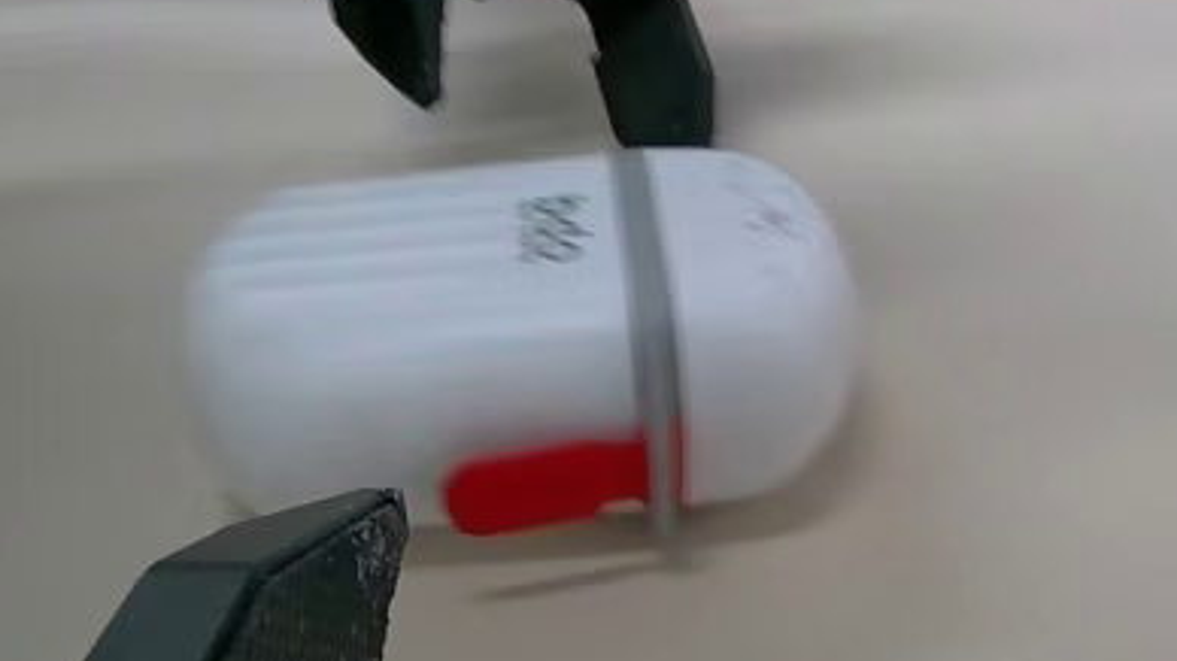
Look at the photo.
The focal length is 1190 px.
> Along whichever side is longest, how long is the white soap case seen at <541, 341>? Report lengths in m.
0.103
